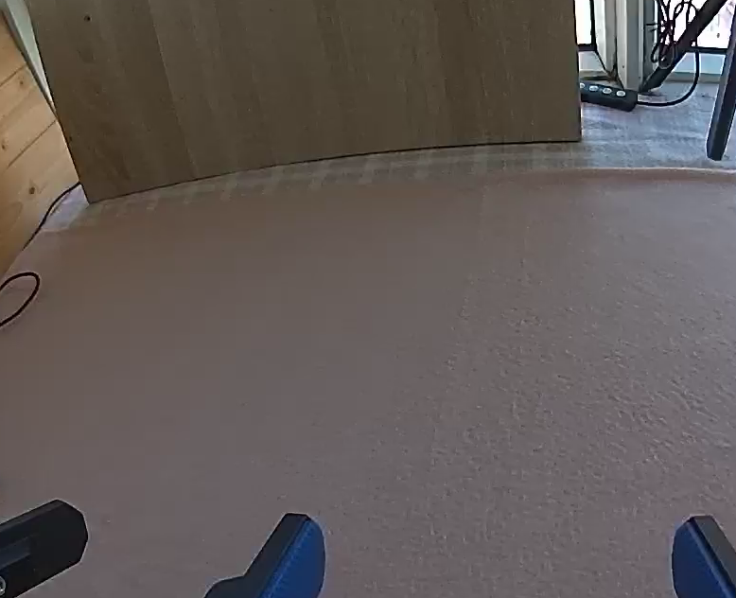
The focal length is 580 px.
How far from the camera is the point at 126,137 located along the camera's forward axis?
583 millimetres

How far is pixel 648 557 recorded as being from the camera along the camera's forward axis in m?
0.216

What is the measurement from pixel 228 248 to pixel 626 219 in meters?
0.312

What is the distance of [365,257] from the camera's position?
417 mm

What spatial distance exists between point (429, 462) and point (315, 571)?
0.187 meters

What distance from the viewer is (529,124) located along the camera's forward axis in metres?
0.466

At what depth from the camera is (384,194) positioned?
1.542 feet

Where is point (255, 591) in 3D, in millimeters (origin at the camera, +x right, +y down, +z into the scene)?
(-20, 46, 85)

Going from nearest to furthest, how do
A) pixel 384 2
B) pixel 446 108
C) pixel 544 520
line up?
pixel 544 520 < pixel 384 2 < pixel 446 108

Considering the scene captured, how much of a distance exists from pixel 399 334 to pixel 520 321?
7.3cm

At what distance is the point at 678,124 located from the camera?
17.75 inches

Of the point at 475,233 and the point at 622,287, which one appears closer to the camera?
the point at 622,287

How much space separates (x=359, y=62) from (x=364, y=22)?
37 millimetres

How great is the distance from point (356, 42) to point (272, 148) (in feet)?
0.440

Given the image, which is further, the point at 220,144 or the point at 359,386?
the point at 220,144

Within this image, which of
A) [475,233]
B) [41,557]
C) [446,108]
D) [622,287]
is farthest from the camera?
[446,108]

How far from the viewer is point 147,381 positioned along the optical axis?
393mm

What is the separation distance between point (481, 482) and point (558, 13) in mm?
355

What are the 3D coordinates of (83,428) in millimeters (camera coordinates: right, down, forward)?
(-210, 84, 380)

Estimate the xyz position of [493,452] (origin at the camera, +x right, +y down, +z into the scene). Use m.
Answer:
(0.062, 0.077, 0.279)

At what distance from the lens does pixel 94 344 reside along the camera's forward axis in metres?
0.444

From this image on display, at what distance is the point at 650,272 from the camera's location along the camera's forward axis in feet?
1.096

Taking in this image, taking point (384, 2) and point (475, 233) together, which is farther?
point (384, 2)
